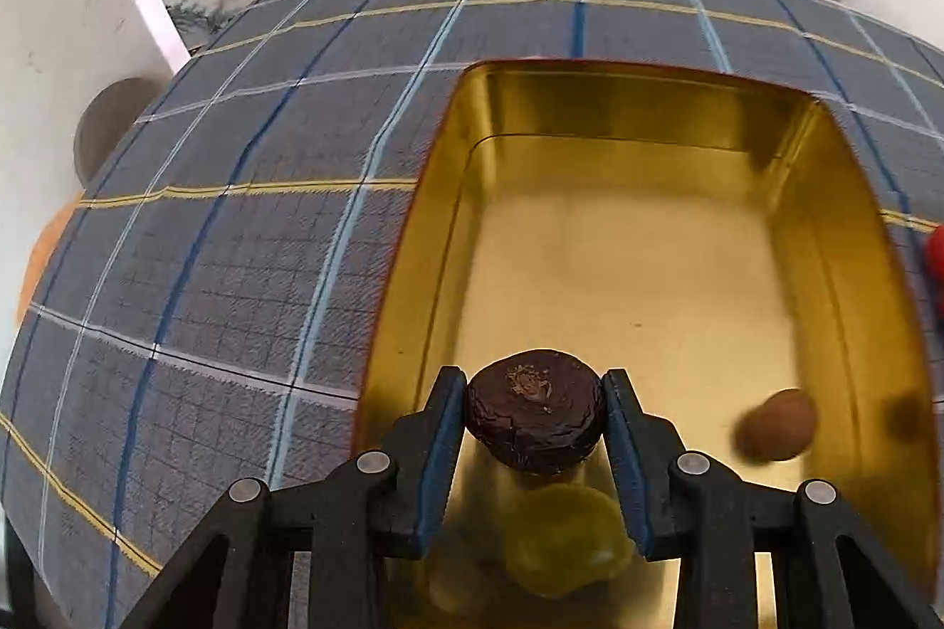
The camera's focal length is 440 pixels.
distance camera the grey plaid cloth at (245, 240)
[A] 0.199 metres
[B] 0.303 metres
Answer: [A]
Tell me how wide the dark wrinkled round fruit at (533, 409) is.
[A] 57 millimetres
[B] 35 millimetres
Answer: [B]
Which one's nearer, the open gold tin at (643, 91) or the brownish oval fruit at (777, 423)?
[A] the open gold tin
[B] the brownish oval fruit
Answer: [B]
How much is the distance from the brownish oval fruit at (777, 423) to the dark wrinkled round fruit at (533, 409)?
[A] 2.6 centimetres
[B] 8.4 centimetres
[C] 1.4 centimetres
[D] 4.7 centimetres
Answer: [B]
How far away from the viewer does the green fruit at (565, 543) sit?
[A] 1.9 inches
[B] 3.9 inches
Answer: [B]
